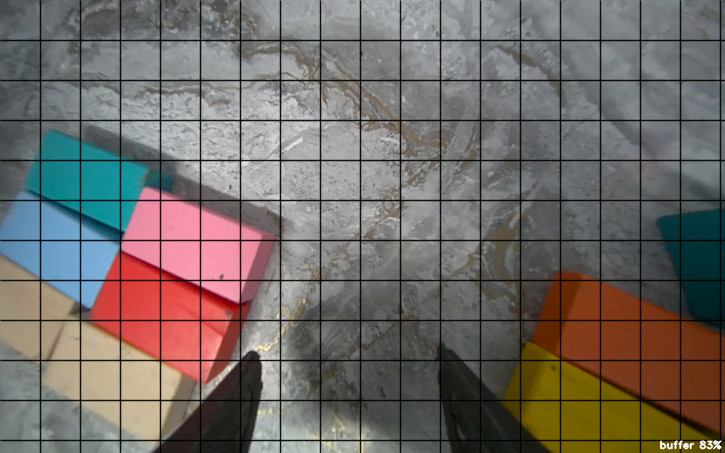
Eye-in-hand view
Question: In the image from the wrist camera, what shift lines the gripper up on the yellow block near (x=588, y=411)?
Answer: 8.2 cm to the right and 0.7 cm down, roughly.

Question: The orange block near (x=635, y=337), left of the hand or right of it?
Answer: The orange block near (x=635, y=337)? right.

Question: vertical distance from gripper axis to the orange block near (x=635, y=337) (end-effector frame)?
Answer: 1.4 cm up relative to the gripper axis.

